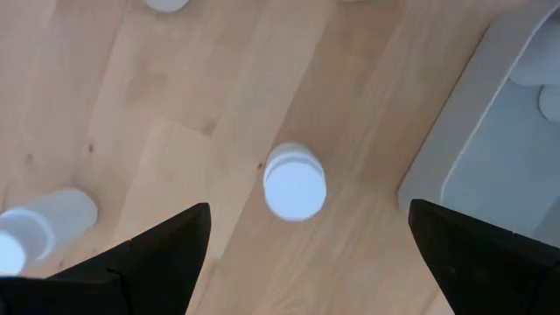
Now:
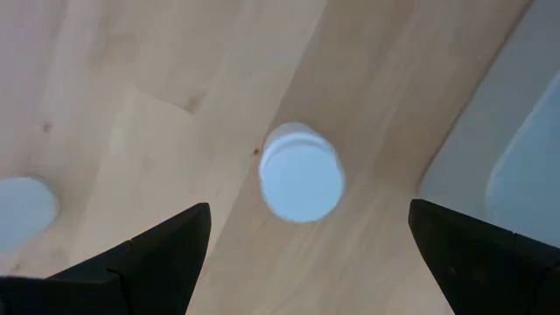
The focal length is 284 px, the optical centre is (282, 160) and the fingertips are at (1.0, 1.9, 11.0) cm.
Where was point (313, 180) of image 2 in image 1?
[303, 187]
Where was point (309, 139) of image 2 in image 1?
[302, 156]
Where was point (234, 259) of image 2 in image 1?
[244, 255]
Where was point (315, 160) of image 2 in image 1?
[304, 172]
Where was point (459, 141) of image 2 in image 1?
[427, 153]
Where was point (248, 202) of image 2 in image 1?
[255, 206]
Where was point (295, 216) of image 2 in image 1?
[291, 217]
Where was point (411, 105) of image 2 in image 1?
[387, 125]
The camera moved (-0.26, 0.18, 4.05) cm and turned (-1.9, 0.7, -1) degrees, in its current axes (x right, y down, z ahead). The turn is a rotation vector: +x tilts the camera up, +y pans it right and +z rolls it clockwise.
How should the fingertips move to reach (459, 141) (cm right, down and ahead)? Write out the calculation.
In image 1: (427, 153)
Lens distortion: small
Corrected for the turn = (427, 153) rotated by (1.9, -0.7, 1) degrees = (423, 146)
Shift in x = 423 - 459 = -36 px
Pixels from centre = 423 - 282 = 141 px
Depth = (focal length * move right - pixels from centre * move ahead) / shift = (284 * (-0.26) - 141 * 4.05) / (-36) = (-73.84 - 571.05) / (-36) = -644.89 / (-36) = 17.9 cm
Right of the camera = (x - centre x) * depth / focal length = (459 - 282) * 17.9 / 284 = 11.2 cm
Down from the camera = (y - centre y) * depth / focal length = (141 - 160) * 17.9 / 284 = -1.2 cm
Offset = (right, down, depth) - fingertips = (11.2, -1.2, 17.9) - (1.0, 1.9, 11.0) = (10.2, -3.1, 6.9) cm
Between the fingers? no
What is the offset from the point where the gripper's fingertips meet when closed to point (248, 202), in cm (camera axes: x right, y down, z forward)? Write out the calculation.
In image 1: (255, 206)
Lens distortion: small
Corrected for the turn = (255, 206) rotated by (1.9, -0.7, 1) degrees = (251, 196)
Shift in y = 196 - 202 = -6 px, too small to triangulate
Depth: about 19.9 cm
Right of the camera = (x - centre x) * depth / focal length = (248 - 282) * 19.9 / 284 = -2.4 cm
Down from the camera = (y - centre y) * depth / focal length = (202 - 160) * 19.9 / 284 = 2.9 cm
Offset = (right, down, depth) - fingertips = (-2.4, 2.9, 19.9) - (1.0, 1.9, 11.0) = (-3.4, 1.0, 8.9) cm
Between the fingers? no
